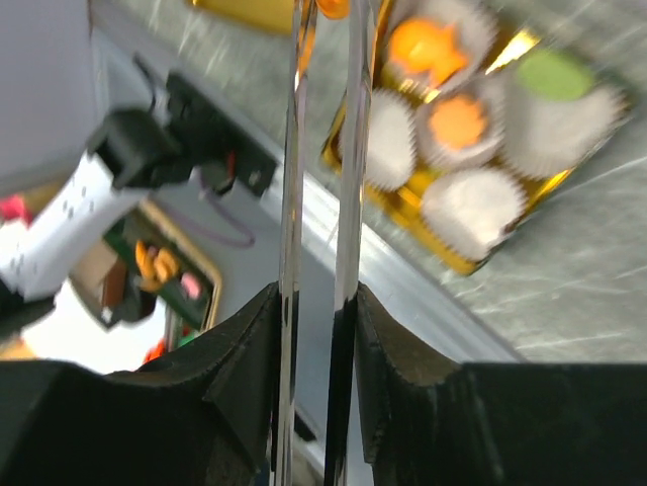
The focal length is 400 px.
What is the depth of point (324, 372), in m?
0.620
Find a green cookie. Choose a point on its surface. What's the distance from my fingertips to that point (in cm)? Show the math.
Where the fingertips would meet: pixel (316, 290), depth: about 14.9 cm
Green cookie: pixel (549, 73), depth: about 24.4 cm
Ahead = object depth - fingertip depth = 24.4 - 14.9 = 9.5 cm
Right of the fingertips: about 14.1 cm
Down from the fingertips: about -12.2 cm
Distance = sqrt(ahead^2 + right^2 + down^2) = sqrt(9.5^2 + 14.1^2 + (-12.2)^2) = 20.9 cm
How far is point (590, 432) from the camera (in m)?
0.030
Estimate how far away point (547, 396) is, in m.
0.032
